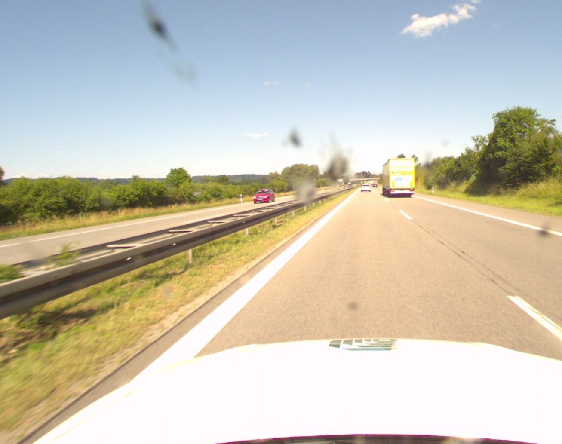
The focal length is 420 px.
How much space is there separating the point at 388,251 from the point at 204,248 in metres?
4.35

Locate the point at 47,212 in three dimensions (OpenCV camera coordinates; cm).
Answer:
(-1757, -96, 3646)

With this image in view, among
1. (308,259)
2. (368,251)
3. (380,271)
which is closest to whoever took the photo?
(380,271)

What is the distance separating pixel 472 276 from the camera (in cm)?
630

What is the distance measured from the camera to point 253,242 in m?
11.2

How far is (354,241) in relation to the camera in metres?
10.8

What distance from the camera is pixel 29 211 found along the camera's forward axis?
118 feet

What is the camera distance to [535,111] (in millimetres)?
30967

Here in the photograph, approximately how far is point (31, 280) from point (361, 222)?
1269 centimetres

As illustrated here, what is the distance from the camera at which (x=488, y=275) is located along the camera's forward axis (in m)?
6.25

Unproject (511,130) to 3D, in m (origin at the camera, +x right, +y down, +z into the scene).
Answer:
(19.45, -7.55, 31.71)

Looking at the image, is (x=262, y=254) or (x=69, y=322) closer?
(x=69, y=322)

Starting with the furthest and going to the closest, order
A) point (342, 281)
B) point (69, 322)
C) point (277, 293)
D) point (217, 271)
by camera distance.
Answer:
point (217, 271) > point (342, 281) > point (277, 293) > point (69, 322)

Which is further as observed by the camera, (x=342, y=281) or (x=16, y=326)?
(x=342, y=281)

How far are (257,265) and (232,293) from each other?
1981 millimetres

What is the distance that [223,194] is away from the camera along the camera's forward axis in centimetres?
7959

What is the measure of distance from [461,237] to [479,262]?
3.62 metres

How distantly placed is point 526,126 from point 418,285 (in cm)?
3300

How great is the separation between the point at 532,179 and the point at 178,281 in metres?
30.6

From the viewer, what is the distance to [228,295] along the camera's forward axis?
599 centimetres

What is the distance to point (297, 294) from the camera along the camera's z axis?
599 cm

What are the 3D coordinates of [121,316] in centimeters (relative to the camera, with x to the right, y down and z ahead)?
(-173, 103, 529)

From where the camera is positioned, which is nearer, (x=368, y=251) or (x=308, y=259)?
(x=308, y=259)
